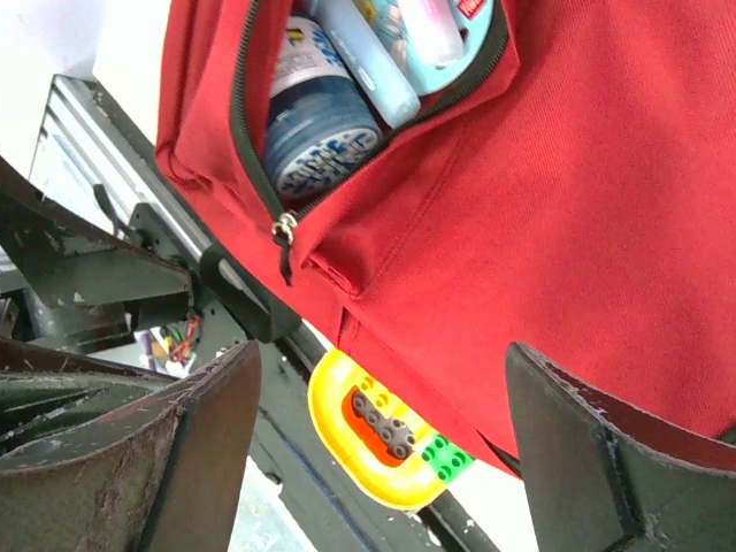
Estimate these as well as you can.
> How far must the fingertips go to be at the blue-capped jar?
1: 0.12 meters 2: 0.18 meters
1
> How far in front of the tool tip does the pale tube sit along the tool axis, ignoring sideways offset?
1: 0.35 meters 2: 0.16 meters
2
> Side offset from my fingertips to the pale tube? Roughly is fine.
left by 0.01 meters
